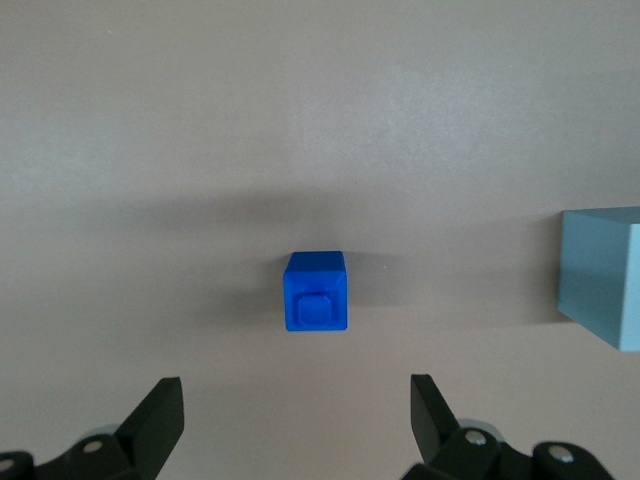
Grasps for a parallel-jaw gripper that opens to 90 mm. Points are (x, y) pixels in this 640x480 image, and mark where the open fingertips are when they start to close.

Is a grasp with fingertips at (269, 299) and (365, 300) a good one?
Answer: Yes

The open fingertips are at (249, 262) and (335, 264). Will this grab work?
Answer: No

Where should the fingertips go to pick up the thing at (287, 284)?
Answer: [[275, 291], [360, 290]]

